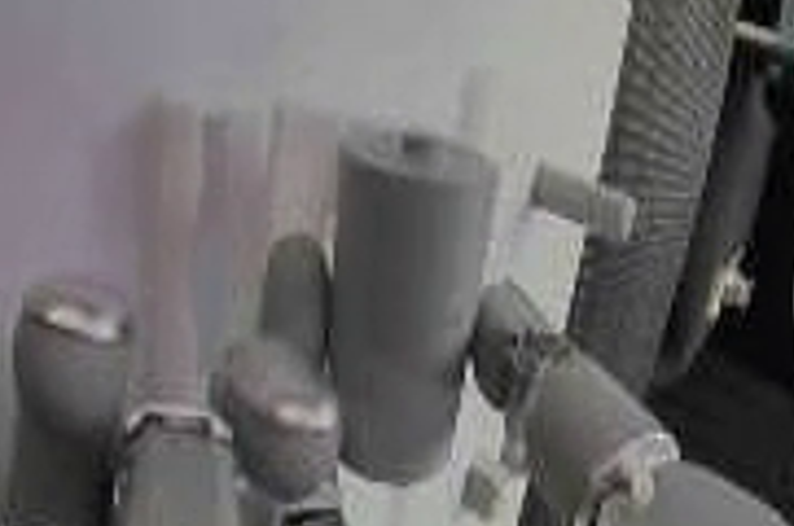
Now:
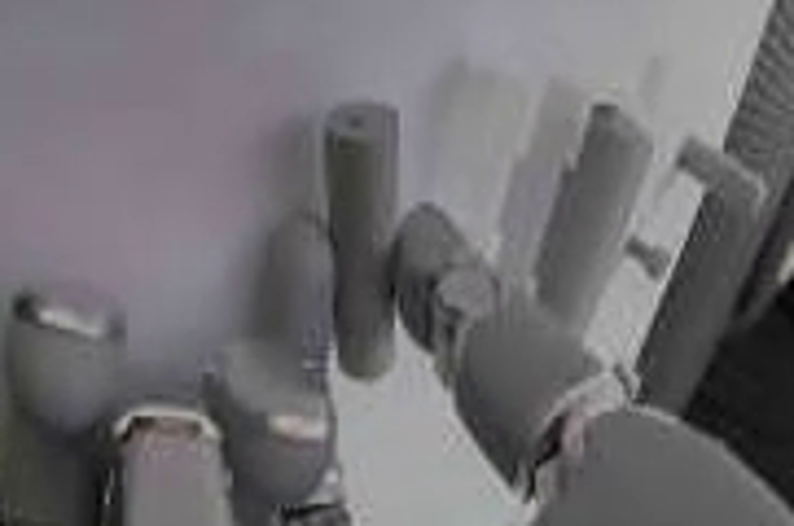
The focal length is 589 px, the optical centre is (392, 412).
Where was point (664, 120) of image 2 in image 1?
[503, 143]
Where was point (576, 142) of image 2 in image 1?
[352, 179]
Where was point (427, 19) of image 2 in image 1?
[112, 63]
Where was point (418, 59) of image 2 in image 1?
[109, 112]
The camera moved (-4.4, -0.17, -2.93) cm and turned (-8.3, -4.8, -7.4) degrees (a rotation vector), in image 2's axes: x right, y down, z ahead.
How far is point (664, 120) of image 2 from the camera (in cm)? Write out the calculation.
Match in image 1: (503, 143)
Lens distortion: too large to triangulate
Depth by eye ≈ 22.7 cm
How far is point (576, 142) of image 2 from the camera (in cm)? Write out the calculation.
Match in image 1: (352, 179)
Lens distortion: too large to triangulate
Depth by eye ≈ 15.7 cm
